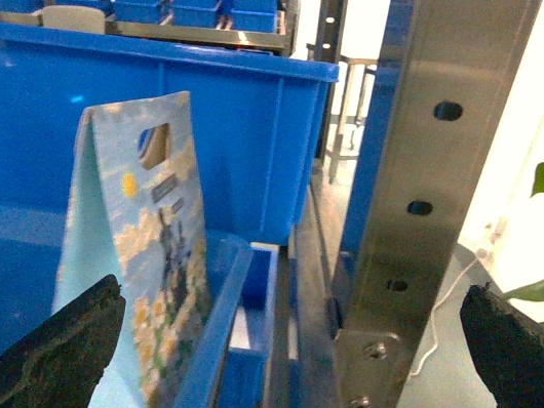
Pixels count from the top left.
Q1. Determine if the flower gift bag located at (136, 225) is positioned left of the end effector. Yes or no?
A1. Yes

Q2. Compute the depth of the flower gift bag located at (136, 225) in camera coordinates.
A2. Approximately 18.3cm

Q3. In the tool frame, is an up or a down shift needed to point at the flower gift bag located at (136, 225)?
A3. Down

